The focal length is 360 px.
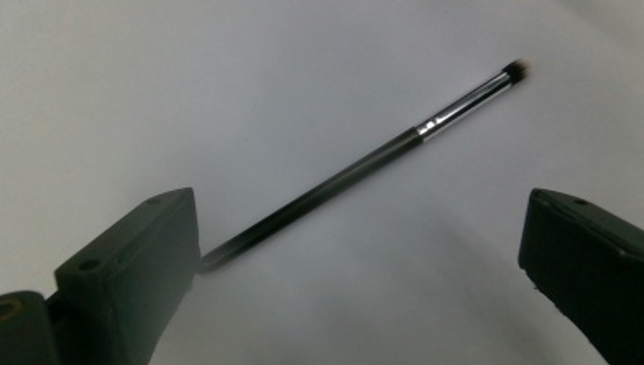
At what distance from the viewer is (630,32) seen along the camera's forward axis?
5.31 inches

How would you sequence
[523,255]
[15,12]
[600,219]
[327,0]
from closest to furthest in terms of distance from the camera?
[600,219]
[523,255]
[327,0]
[15,12]

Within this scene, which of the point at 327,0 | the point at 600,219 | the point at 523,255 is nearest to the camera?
the point at 600,219

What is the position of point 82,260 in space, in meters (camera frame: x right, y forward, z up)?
(-0.041, 0.061, -0.013)

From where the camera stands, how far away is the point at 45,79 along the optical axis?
16.7cm

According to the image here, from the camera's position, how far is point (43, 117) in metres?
0.165

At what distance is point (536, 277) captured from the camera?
90 millimetres

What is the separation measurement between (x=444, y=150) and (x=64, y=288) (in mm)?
124

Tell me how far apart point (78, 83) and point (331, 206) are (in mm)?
131

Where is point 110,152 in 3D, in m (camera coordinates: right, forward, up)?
(-0.093, 0.158, 0.013)

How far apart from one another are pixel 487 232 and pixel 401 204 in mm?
33

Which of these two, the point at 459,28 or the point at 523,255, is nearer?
the point at 523,255

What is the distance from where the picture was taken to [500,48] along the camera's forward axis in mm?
141

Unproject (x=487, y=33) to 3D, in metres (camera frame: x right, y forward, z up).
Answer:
(0.067, 0.142, 0.060)

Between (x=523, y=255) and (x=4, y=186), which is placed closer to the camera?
(x=523, y=255)

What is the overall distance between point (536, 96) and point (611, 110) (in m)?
0.027

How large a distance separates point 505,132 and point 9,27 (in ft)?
0.765

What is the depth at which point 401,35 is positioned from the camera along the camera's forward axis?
5.79 inches

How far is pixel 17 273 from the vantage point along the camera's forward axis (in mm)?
156

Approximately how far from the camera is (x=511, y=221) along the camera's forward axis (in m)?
0.132

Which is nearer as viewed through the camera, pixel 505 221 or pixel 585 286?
pixel 585 286

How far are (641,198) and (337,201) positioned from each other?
0.362ft

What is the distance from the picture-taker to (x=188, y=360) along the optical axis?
0.141 meters
